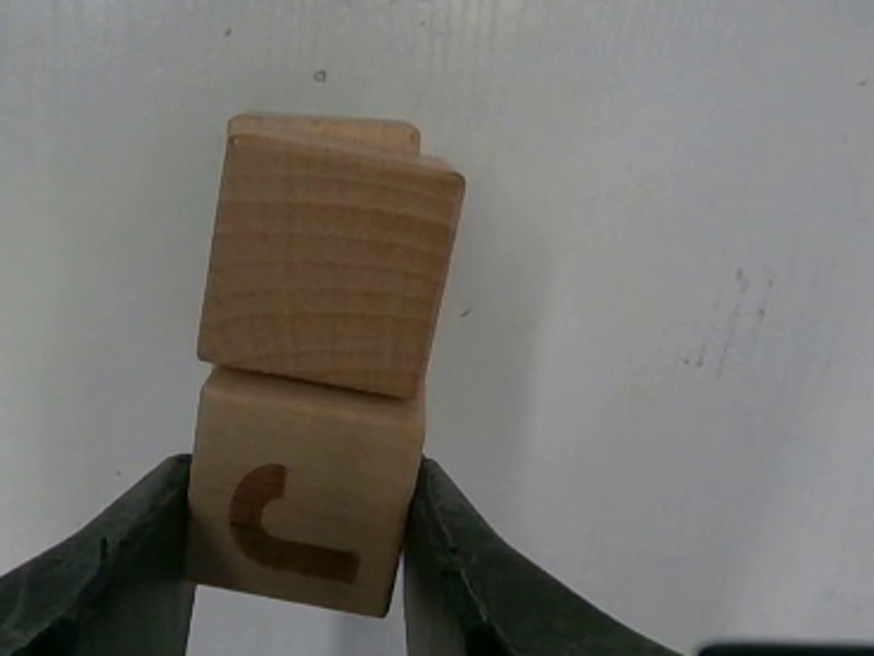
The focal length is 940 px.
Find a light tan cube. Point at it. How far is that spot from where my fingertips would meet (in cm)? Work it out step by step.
Where the fingertips would meet: pixel (298, 477), depth ≈ 14.9 cm
Light tan cube: pixel (305, 471), depth ≈ 12.3 cm
Ahead = object depth - fingertip depth = 12.3 - 14.9 = -2.6 cm
Right of the fingertips ≈ 0.2 cm
Down from the fingertips ≈ -0.4 cm
Total distance = √(ahead² + right² + down²) = √((-2.6)² + 0.2² + (-0.4)²) = 2.6 cm
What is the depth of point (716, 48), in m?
0.207
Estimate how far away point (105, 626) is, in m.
0.089
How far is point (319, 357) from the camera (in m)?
0.121
